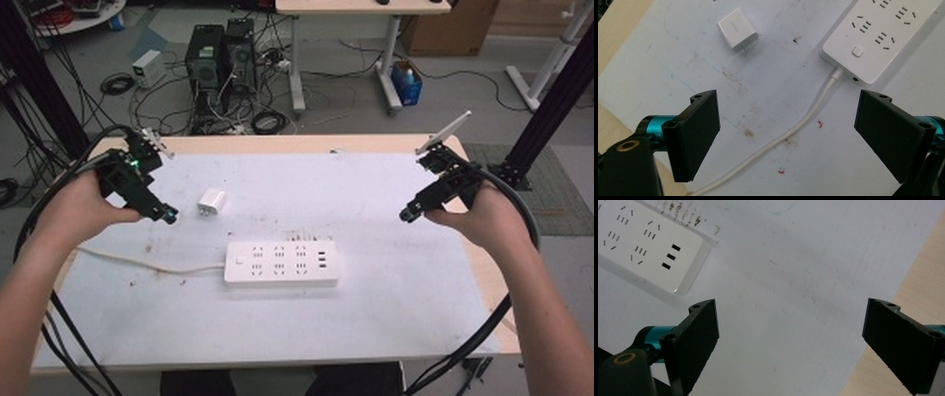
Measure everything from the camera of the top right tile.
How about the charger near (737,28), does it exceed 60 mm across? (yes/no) no
